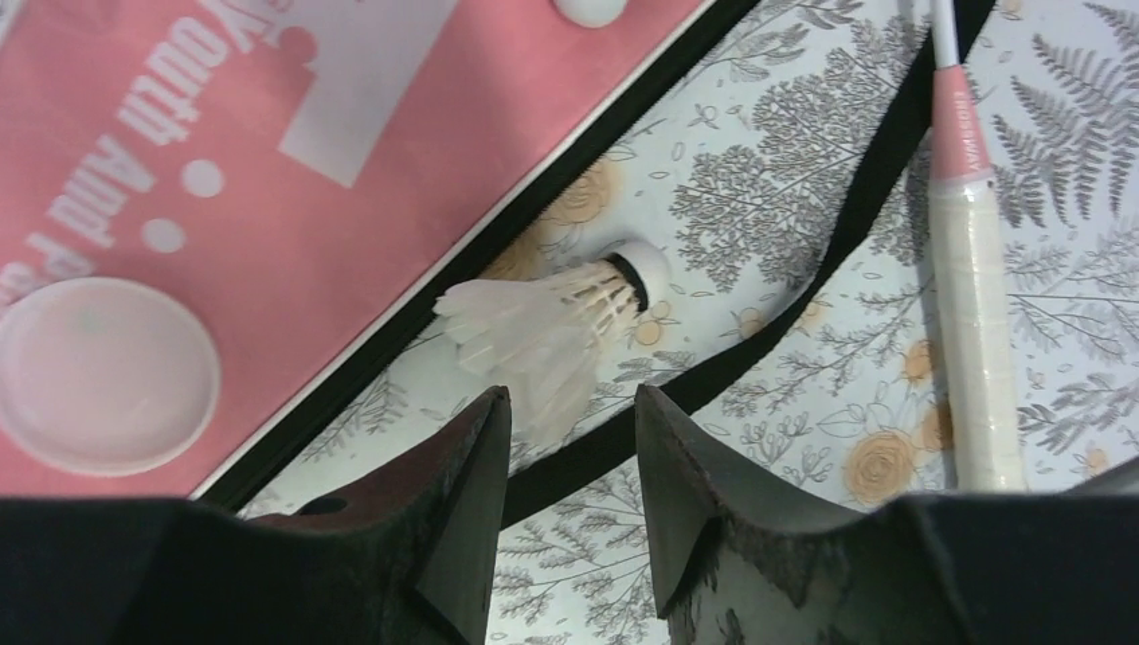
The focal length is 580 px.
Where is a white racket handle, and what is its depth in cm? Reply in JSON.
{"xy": [966, 247], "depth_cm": 24.2}
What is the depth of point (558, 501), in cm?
25.3
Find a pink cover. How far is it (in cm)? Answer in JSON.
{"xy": [266, 207], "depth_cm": 19.2}
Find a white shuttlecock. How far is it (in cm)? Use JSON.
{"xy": [535, 329], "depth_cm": 21.6}
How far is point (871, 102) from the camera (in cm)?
24.7
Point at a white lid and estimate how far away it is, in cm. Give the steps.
Pixel: (108, 352)
Opposite edges: (110, 278), (110, 475)
Size in the image = 475 - 278 = 197 px
Physical size: about 6.7 cm
Depth = focal length * physical size / size in the image = 580 * 6.7 / 197 = 19.7 cm
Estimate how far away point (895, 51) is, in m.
0.244
